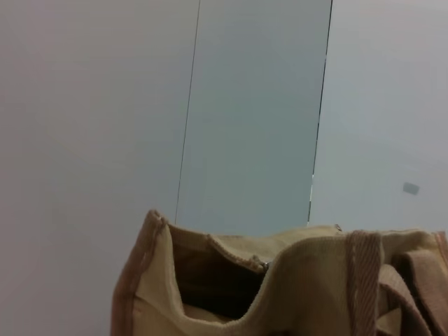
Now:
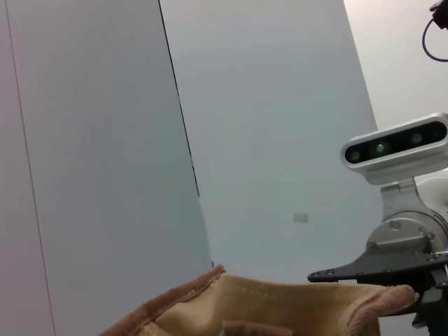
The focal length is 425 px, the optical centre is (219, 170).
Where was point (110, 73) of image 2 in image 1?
out of view
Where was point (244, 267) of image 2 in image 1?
[338, 216]
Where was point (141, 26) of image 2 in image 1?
out of view
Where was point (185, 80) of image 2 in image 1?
[339, 24]
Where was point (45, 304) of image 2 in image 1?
[176, 180]
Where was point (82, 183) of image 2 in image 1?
[226, 92]
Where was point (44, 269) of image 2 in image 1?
[182, 152]
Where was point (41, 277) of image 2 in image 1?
[179, 157]
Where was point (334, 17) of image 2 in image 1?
out of view
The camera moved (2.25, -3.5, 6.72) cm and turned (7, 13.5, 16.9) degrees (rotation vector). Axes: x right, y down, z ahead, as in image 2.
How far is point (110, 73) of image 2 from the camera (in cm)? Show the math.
Same point in image 1: out of view, so can't triangulate
Estimated depth ≈ 71.1 cm
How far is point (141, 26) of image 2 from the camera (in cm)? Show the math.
Same point in image 1: out of view, so can't triangulate
Estimated depth ≈ 82.9 cm
